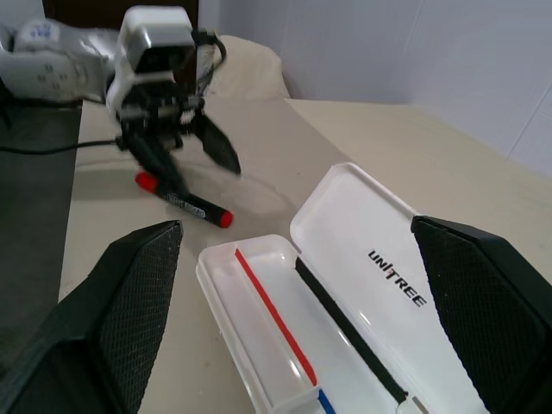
| the spot at (x=169, y=16) range from camera | 24.0cm |
| depth at the spot at (x=215, y=150) | 30.9cm |
| direct distance the spot at (x=256, y=197)–the spot at (x=454, y=254) | 33.1cm |
| real distance the spot at (x=288, y=363) to the spot at (x=319, y=333) | 3.7cm |
